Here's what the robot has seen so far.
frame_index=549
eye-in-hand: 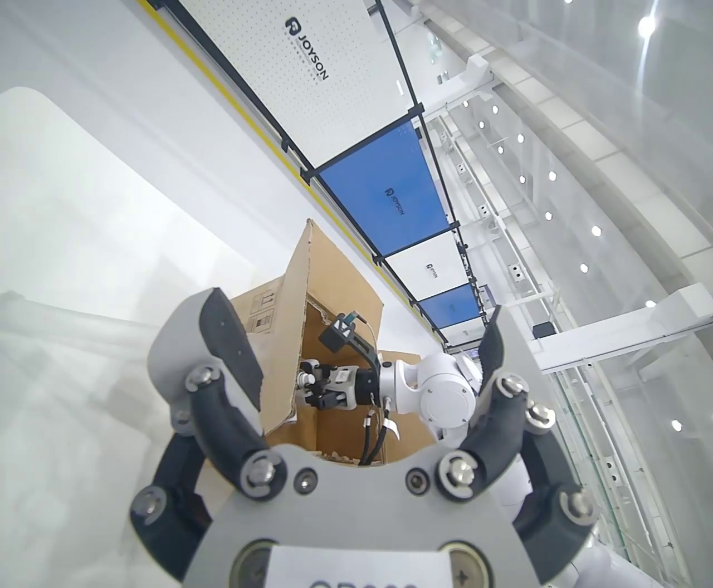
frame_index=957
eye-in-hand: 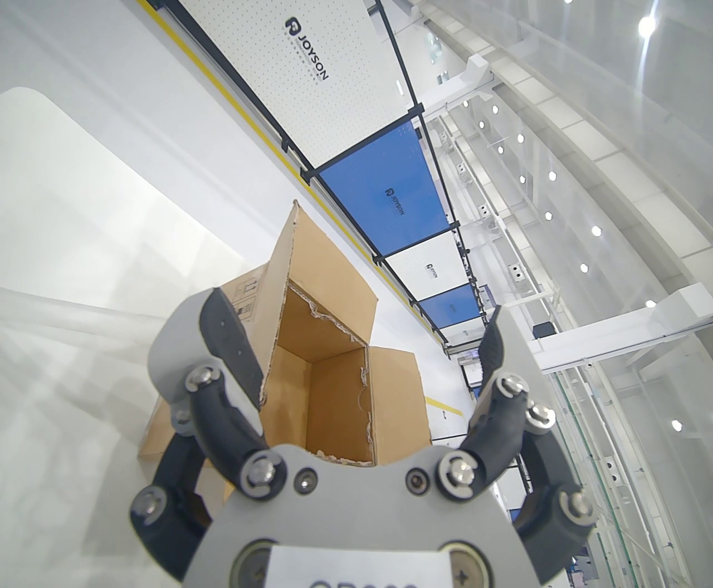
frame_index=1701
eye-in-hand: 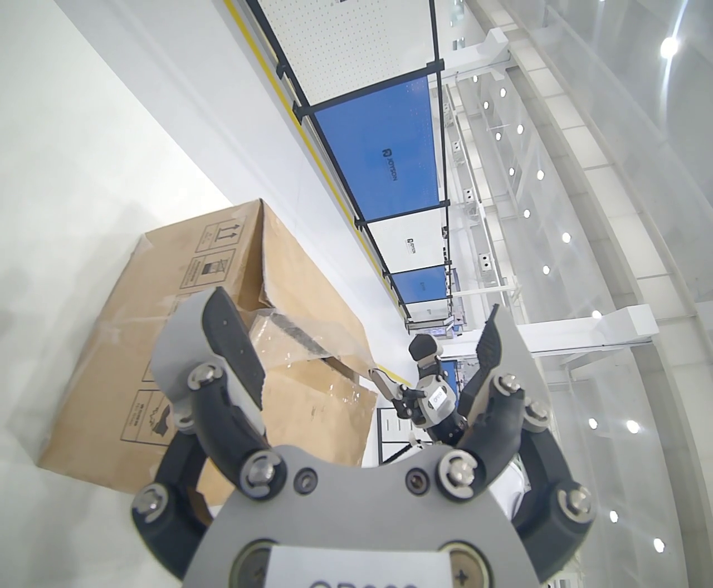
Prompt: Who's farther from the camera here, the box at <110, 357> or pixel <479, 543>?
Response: box at <110, 357>

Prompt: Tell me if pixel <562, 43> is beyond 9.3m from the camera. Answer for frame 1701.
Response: No.

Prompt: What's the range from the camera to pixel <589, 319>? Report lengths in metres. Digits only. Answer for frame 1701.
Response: 4.78

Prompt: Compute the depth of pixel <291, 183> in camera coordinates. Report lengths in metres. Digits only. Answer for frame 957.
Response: 2.10

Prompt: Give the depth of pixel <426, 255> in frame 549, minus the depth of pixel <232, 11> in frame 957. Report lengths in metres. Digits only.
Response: 1.89

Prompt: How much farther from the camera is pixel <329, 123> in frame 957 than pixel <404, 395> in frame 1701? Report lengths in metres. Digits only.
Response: 1.63

